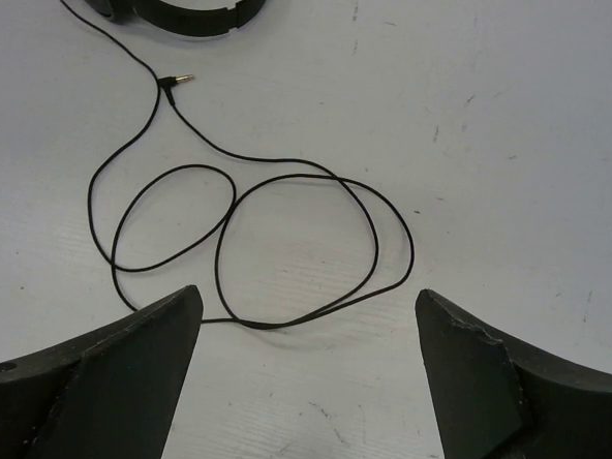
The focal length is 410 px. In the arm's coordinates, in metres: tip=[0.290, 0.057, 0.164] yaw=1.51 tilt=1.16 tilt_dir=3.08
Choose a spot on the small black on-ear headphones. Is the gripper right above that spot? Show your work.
Small black on-ear headphones: at (176, 20)
Going straight down, the gripper lands at: (316, 332)
Error right in the picture: about -0.114 m
Error up in the picture: about 0.241 m
Picture right, in the arm's axes = (cos(yaw), sin(yaw)) = (cos(1.51), sin(1.51)) = (0.061, 0.998)
Picture up, in the arm's axes = (-sin(yaw), cos(yaw)) = (-0.998, 0.061)
Move = error right * picture right + error up * picture up = -0.114 * (0.061, 0.998) + 0.241 * (-0.998, 0.061) = (-0.247, -0.099) m
Target = tip + move = (0.290, 0.057) + (-0.247, -0.099) = (0.043, -0.042) m
Length of the move = sqrt((-0.247)^2 + (-0.099)^2) = 0.266 m
Lined up (within 0.02 m)? 0.266 >= 0.02, so no
